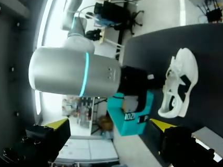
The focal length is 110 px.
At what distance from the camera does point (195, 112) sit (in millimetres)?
326

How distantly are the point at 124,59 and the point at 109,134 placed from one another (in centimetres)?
287.3

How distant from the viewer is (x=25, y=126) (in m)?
2.87

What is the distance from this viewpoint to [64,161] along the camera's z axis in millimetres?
2257

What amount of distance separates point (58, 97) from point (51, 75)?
3663mm

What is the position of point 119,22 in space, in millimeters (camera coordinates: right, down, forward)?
(189, -1353, 2175)

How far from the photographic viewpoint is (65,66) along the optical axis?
6.99 inches

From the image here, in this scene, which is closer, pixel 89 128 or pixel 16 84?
pixel 16 84

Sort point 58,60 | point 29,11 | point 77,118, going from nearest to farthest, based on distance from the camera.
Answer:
point 58,60 < point 29,11 < point 77,118

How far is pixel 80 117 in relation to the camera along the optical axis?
351.4 centimetres

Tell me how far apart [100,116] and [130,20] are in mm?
3238

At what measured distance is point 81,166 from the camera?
93.82 inches

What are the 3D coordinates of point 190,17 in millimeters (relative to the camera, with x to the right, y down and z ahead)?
(1011, -819, 934)

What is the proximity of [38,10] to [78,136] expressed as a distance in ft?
13.55

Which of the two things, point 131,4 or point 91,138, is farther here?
point 91,138

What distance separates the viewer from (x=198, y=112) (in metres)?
0.31

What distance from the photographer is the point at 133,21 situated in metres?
2.32

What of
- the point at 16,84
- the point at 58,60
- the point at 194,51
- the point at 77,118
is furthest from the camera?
the point at 77,118

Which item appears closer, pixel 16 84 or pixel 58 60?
pixel 58 60

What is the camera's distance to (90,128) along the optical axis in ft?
11.37

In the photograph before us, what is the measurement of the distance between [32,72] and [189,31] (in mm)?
570

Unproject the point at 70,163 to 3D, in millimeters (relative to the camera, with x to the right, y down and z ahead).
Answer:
(-1094, 2205, 2264)

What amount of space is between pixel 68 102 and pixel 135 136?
2.41 m
